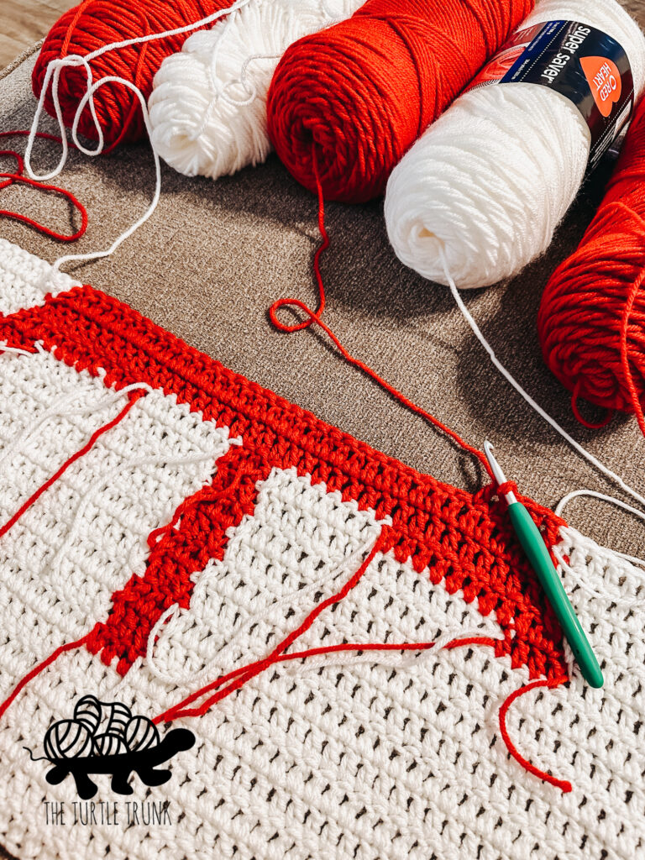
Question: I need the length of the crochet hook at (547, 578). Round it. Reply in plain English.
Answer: Around 14 centimetres long.

